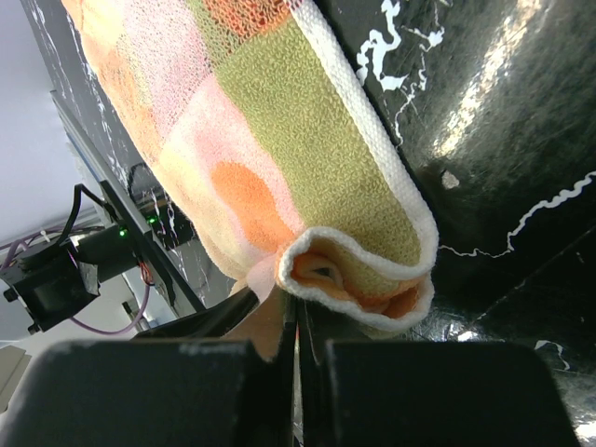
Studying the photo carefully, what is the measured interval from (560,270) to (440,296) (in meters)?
0.036

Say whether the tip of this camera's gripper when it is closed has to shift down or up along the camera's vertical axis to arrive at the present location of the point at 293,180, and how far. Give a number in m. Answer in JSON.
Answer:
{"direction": "up", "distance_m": 0.035}

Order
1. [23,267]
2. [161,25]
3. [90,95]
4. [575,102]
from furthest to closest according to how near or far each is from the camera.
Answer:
[23,267] > [90,95] > [161,25] > [575,102]

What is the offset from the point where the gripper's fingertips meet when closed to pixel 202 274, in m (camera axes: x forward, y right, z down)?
(0.167, -0.084, 0.021)

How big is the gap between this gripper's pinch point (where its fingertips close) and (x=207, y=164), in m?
0.059

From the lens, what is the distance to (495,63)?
0.070 metres

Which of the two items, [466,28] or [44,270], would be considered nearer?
[466,28]

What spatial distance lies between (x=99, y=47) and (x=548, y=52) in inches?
7.44

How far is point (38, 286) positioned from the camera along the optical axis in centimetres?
39.3

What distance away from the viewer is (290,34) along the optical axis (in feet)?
0.323

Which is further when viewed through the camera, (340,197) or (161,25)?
(161,25)

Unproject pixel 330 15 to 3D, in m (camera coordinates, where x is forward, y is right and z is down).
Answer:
(0.095, 0.007, -0.056)

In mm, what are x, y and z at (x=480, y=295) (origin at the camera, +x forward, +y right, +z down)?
(96, 48, 18)

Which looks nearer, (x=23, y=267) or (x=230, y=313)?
(x=230, y=313)

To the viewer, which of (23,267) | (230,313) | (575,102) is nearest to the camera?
(575,102)

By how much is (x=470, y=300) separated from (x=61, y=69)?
507mm

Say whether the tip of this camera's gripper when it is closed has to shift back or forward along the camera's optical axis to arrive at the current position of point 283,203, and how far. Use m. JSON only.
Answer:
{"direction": "back", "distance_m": 0.021}

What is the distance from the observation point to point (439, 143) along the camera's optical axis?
87 millimetres

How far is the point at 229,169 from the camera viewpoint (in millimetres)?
143

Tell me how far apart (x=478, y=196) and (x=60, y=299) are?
0.463m

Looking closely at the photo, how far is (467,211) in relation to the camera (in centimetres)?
8.9

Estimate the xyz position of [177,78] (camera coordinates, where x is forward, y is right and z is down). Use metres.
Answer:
(0.141, -0.048, -0.058)

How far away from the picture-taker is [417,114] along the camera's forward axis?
0.289 feet

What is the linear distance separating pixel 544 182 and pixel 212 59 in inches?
4.07

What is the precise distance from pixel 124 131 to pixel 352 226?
0.285 m

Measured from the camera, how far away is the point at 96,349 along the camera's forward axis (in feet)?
0.109

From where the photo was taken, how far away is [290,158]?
0.117 m
